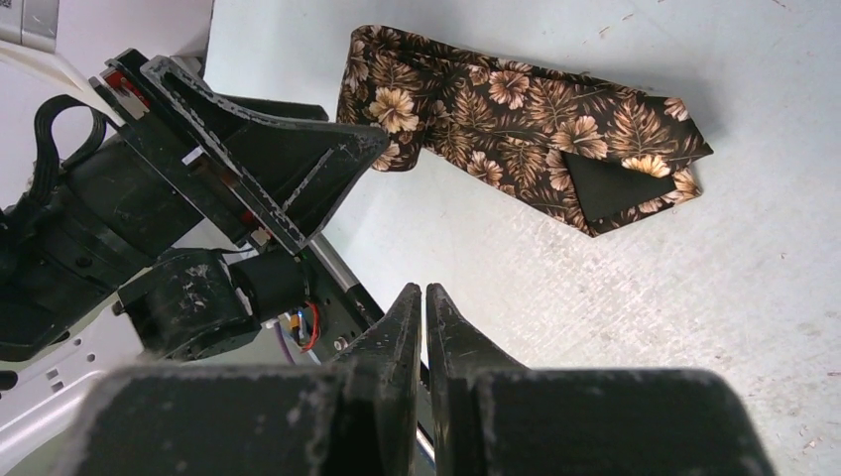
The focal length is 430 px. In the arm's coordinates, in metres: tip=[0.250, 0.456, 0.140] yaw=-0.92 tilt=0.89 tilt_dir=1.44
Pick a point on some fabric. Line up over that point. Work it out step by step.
Fabric: at (585, 146)
Where the gripper would land: (568, 219)
Error right in the picture ≈ 0.010 m
Error up in the picture ≈ 0.041 m
Picture right, in the arm's axes = (cos(yaw), sin(yaw)) = (cos(-0.92), sin(-0.92)) = (0.606, -0.796)
Picture up, in the arm's axes = (-sin(yaw), cos(yaw)) = (0.796, 0.606)
Move = error right · picture right + error up · picture up = 0.010 · (0.606, -0.796) + 0.041 · (0.796, 0.606) = (0.039, 0.017) m
Goal = tip + move = (0.250, 0.456) + (0.039, 0.017) = (0.289, 0.473) m
Distance to move = √(0.039² + 0.017²) = 0.043 m
Lined up to begin with (within 0.02 m)? 0.043 ≥ 0.02, so no
